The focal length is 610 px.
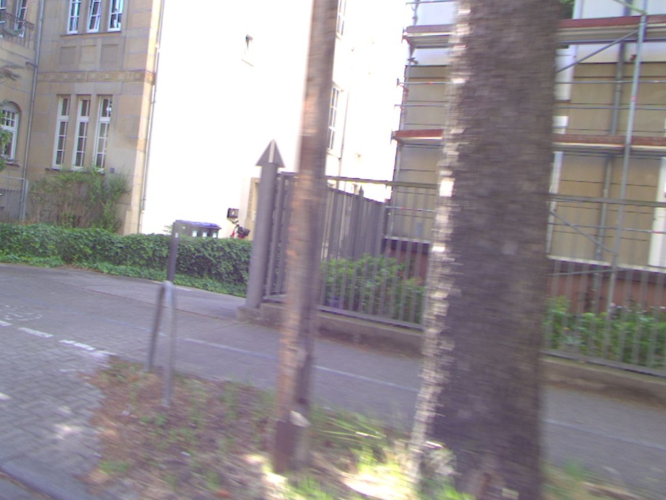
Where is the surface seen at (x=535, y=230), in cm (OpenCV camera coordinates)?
(97, -10, 310)

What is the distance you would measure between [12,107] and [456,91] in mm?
18102

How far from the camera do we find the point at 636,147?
439 inches

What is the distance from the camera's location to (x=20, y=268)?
10.5 metres

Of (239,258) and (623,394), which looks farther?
(239,258)

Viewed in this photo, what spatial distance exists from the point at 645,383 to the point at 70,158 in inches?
629

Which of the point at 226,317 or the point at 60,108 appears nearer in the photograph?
the point at 226,317

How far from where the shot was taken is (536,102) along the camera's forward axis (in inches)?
121

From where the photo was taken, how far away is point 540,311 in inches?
122

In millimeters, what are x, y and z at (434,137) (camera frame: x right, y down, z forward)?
(1974, -2152, 12360)

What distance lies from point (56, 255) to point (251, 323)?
6415 millimetres

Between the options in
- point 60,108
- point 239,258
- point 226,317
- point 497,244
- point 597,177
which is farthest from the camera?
point 60,108

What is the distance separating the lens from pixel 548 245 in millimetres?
3126

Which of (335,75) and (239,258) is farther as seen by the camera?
(239,258)

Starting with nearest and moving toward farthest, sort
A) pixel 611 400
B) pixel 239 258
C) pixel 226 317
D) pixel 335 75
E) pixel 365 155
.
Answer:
pixel 335 75 < pixel 611 400 < pixel 226 317 < pixel 239 258 < pixel 365 155

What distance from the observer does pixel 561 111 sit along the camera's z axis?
3168 mm

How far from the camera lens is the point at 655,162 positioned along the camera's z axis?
12.0 m

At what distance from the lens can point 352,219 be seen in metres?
11.7

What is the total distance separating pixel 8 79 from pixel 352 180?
558 inches

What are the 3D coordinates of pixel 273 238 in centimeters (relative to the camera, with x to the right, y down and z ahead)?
(-84, -15, 852)

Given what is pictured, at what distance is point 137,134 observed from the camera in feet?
54.0

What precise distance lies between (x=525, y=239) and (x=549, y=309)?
35 cm

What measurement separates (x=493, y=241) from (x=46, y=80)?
1830cm
